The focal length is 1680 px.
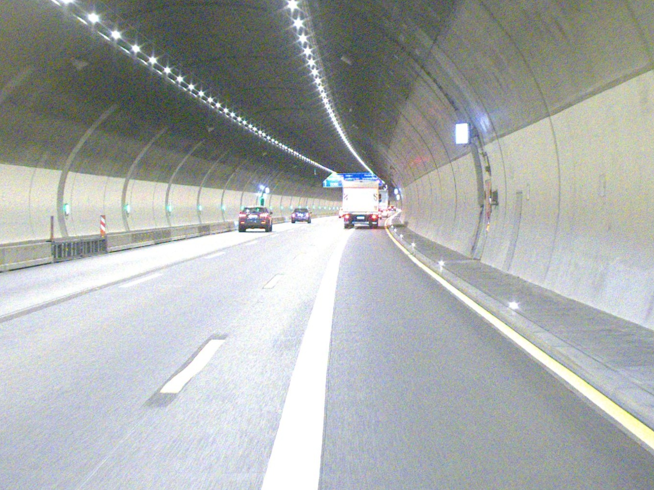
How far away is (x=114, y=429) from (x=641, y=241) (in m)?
11.7

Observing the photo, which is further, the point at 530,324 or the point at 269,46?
the point at 269,46

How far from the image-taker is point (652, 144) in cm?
2115

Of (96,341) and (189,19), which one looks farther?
(189,19)

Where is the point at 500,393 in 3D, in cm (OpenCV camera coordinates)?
(144, 123, 1397)

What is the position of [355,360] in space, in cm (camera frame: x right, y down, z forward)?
(29, 116, 1706)

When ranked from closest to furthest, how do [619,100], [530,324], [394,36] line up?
[530,324] < [619,100] < [394,36]

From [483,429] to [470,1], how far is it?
2060cm

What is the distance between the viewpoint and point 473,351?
18036 mm

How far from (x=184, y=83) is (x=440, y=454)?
70070 millimetres

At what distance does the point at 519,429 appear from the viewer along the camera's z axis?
38.2 feet

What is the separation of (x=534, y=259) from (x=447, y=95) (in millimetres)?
17253

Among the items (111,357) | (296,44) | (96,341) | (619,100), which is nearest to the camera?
(111,357)

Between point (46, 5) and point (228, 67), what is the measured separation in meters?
31.9

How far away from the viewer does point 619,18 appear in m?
20.8

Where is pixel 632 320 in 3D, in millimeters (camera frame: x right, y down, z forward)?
(3804, 937, 20890)

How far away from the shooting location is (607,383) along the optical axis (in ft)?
47.3

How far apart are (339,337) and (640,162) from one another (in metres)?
5.24

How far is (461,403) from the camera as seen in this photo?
1329cm

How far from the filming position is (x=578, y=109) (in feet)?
89.0

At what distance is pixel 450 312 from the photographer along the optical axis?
974 inches

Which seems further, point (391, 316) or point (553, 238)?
point (553, 238)

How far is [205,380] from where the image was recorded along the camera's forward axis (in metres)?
14.6
